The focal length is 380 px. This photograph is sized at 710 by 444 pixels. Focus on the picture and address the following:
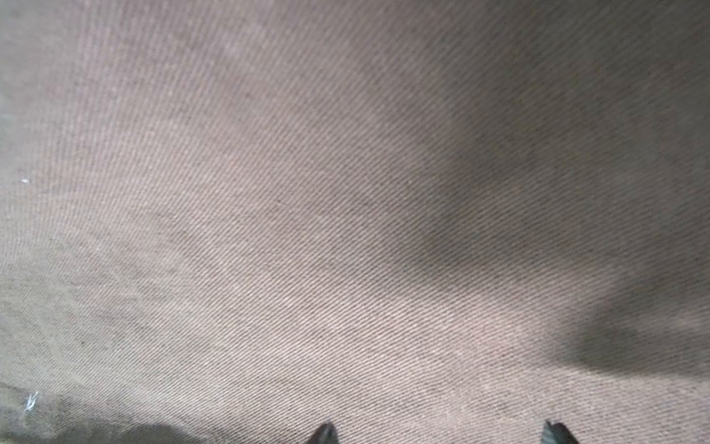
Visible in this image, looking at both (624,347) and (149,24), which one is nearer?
(624,347)

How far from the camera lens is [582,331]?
3.75 inches

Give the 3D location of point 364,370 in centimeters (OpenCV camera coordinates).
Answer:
(0.5, 5.1, 13.8)

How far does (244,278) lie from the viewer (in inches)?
5.71

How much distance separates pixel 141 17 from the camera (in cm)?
12.5

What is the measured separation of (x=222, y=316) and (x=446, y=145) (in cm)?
11.0

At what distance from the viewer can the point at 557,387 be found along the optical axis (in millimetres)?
105

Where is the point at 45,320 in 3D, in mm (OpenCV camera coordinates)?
(-147, 46, 221)

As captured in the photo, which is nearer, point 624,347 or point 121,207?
point 624,347

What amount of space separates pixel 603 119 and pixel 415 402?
0.106m

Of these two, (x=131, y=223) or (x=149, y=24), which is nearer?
(x=149, y=24)

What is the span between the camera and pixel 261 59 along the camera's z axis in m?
0.111

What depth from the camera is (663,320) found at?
8.3 centimetres

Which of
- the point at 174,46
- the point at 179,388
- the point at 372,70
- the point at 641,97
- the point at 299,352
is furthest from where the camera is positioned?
the point at 179,388

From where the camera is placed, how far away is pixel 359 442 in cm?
15.3

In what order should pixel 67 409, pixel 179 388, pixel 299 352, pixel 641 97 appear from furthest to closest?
pixel 67 409
pixel 179 388
pixel 299 352
pixel 641 97

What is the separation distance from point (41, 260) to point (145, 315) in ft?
0.185

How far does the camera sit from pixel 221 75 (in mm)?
118

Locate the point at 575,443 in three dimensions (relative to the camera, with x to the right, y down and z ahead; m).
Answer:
(0.047, 0.044, 0.071)

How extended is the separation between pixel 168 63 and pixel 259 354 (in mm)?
100

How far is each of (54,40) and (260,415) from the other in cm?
14.6

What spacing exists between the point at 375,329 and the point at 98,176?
0.370 feet

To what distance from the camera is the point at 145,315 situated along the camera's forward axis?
0.593 ft
